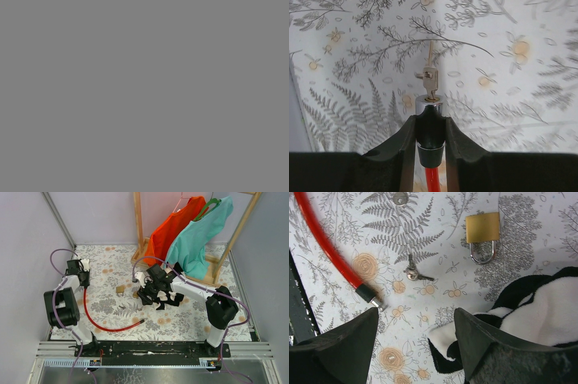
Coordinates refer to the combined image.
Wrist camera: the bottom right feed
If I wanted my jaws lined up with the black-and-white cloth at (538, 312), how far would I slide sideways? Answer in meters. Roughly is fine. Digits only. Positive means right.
0.11
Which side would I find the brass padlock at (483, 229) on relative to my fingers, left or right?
right
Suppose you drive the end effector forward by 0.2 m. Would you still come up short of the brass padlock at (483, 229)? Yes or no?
no
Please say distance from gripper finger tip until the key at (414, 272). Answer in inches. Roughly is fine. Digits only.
4
